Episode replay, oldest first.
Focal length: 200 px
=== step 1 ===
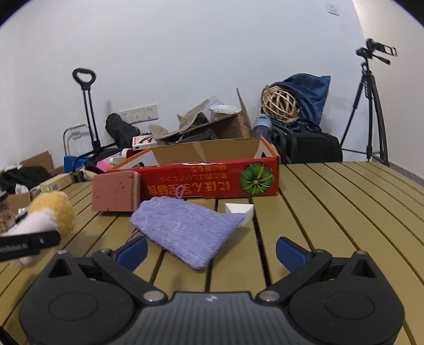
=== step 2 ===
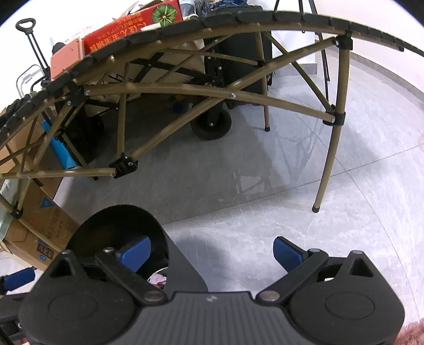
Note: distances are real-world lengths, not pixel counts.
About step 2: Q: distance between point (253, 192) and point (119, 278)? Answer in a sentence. Taking depth into account, point (253, 192) and point (119, 278) are 57.4 cm apart.
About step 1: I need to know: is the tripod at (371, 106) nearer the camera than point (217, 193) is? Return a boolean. False
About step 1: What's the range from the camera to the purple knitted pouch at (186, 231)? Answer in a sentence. Judging by eye, the purple knitted pouch at (186, 231) is 21.7 cm from the camera.
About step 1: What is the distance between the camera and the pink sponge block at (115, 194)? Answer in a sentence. Seen from the camera, the pink sponge block at (115, 194) lies at a depth of 32.1 cm.
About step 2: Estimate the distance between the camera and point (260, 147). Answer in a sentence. The depth of point (260, 147) is 73.6 cm.
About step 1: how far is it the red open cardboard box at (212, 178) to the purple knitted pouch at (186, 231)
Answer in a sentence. The 3D distance between the red open cardboard box at (212, 178) and the purple knitted pouch at (186, 231) comes to 14.2 cm.
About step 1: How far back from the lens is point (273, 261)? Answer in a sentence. Point (273, 261) has a depth from the camera of 19.8 cm.
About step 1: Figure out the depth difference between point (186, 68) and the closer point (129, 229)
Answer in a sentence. Measured from the camera, point (186, 68) sits behind point (129, 229) by 65.1 cm.
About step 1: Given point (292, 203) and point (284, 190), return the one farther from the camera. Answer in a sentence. As for point (292, 203) and point (284, 190), the farther away is point (284, 190).
